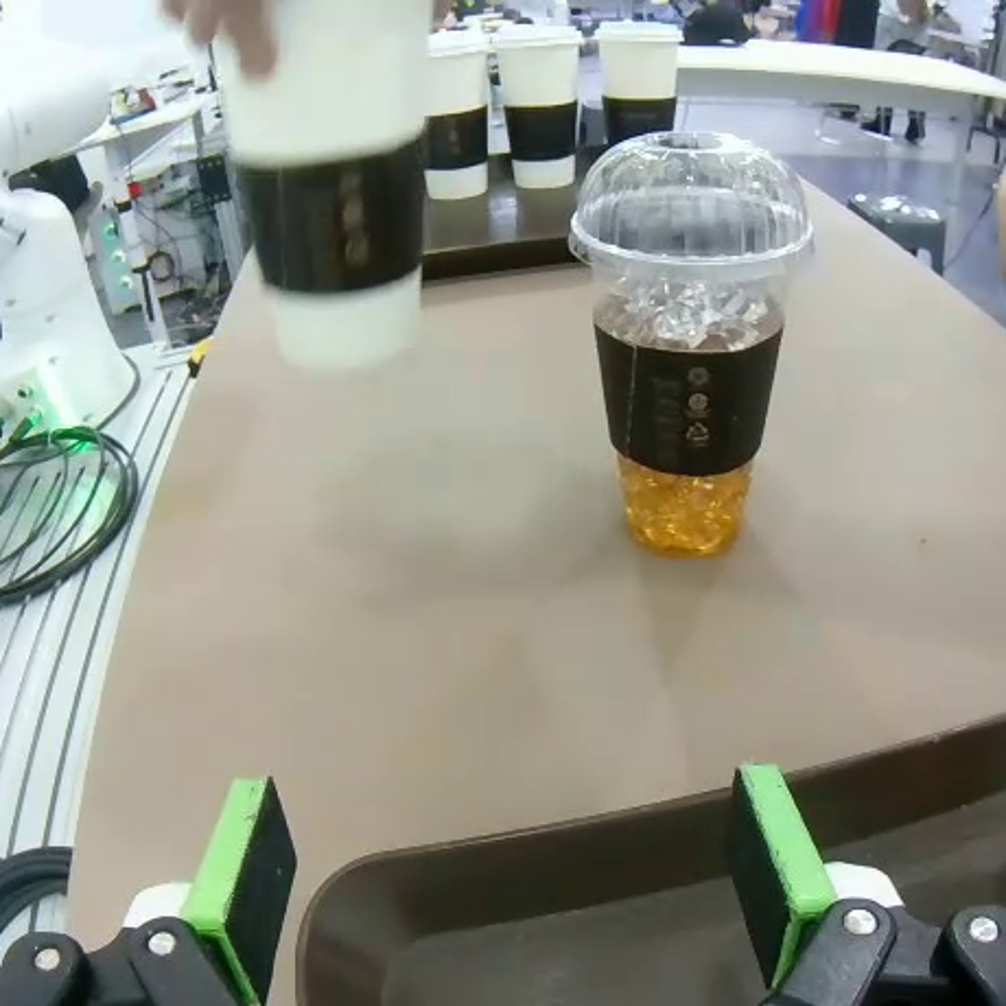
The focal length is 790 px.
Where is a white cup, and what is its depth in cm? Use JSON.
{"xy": [539, 55], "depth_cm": 66.6}
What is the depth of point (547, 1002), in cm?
21.1
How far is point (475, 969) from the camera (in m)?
0.218
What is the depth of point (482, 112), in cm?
69.1
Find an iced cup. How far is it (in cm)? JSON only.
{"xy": [689, 224], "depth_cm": 25.4}
